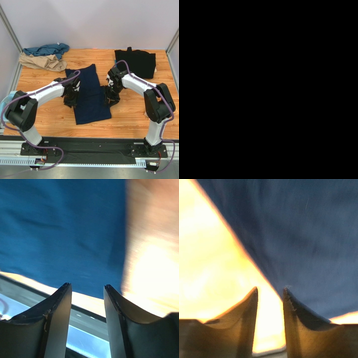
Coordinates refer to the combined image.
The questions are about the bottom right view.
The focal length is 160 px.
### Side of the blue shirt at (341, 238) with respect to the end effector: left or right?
Right

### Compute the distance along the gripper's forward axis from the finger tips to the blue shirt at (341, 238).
1.8 inches

